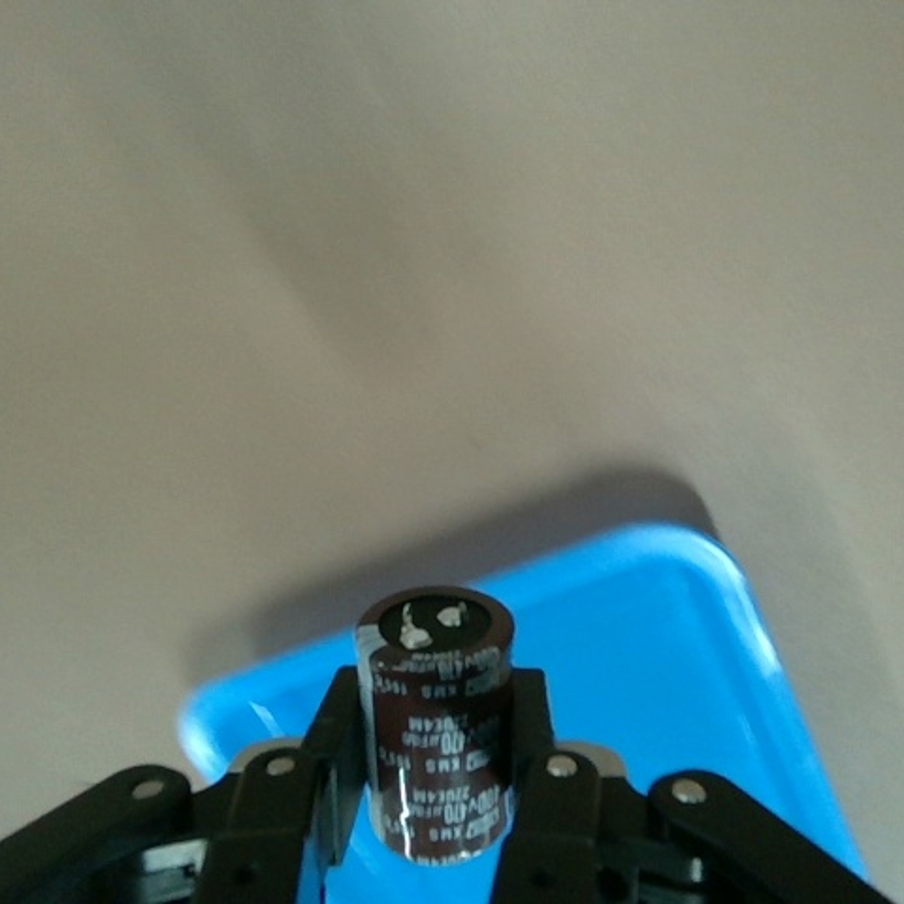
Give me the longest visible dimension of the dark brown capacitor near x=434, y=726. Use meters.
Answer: about 0.051 m
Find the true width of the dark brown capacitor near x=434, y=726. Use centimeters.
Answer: about 2.7 cm
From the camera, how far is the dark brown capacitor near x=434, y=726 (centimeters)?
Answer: about 12.8 cm
